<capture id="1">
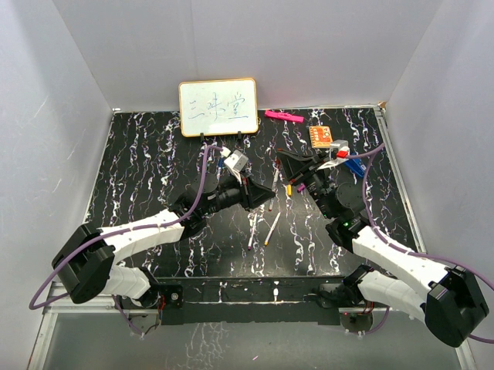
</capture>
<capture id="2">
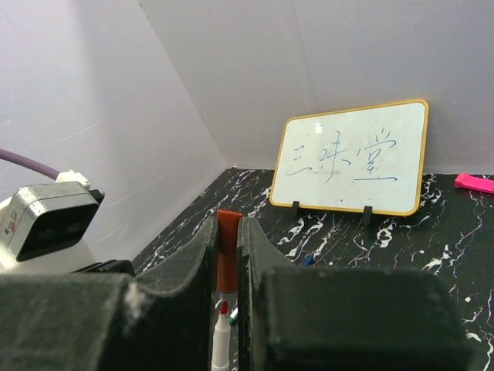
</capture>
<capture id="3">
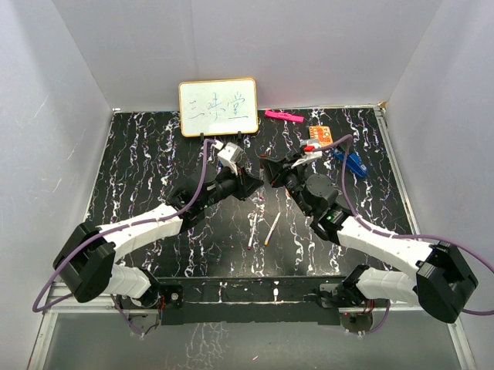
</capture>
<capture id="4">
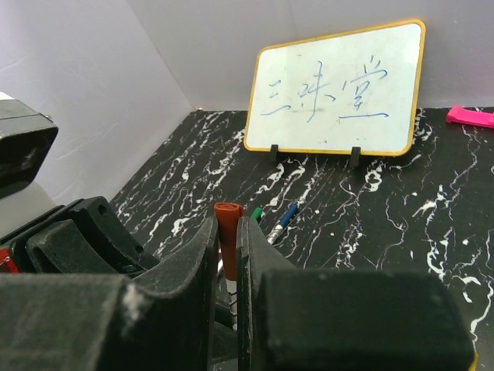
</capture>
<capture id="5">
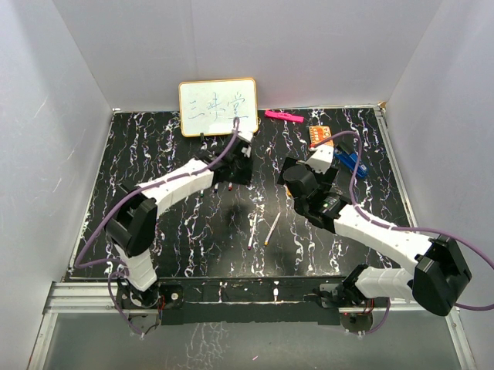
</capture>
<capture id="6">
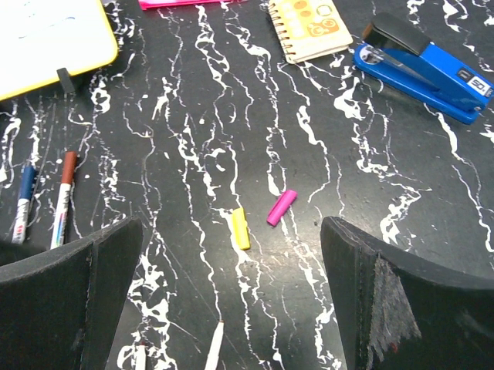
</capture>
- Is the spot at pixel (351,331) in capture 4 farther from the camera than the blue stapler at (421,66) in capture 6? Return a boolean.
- False
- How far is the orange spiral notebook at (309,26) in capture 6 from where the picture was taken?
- 38.3 cm
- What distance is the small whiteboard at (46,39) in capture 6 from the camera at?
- 38.0 cm
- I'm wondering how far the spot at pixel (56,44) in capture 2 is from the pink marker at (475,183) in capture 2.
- 87.4 cm
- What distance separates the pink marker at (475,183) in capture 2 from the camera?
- 49.5 cm
